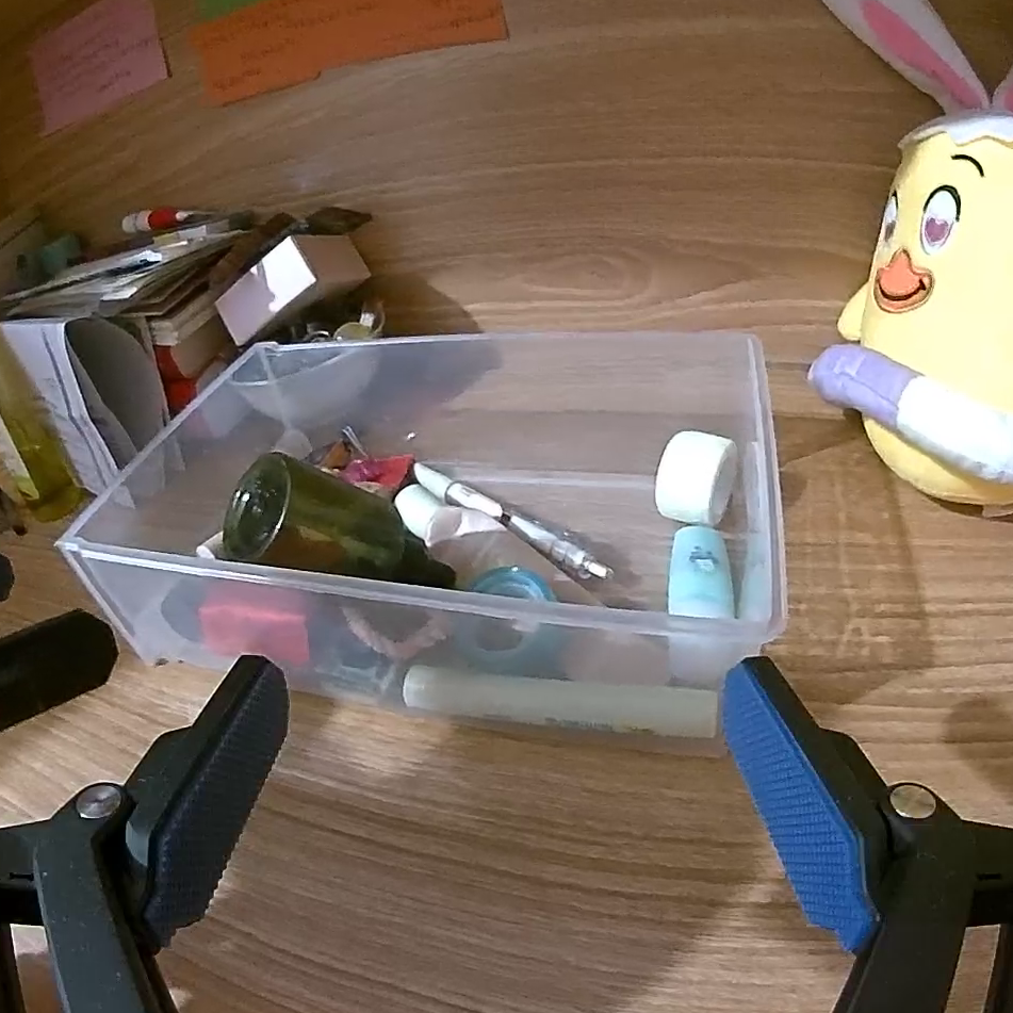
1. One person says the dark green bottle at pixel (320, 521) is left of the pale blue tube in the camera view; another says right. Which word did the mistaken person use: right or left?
Right.
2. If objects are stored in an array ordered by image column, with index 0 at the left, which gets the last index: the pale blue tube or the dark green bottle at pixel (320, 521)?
The pale blue tube.
